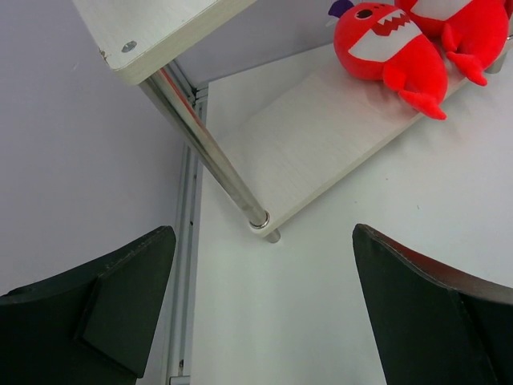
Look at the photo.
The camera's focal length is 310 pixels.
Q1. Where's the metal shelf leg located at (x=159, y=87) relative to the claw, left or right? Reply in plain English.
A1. To reach the metal shelf leg located at (x=159, y=87), the hand has to go left.

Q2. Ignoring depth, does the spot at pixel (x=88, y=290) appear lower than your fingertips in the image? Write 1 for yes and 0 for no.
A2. 1.

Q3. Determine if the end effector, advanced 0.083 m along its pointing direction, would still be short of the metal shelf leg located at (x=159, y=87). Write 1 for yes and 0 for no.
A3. 1

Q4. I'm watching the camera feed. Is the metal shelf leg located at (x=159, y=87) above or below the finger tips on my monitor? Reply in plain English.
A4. In the shot, the metal shelf leg located at (x=159, y=87) is above the finger tips.

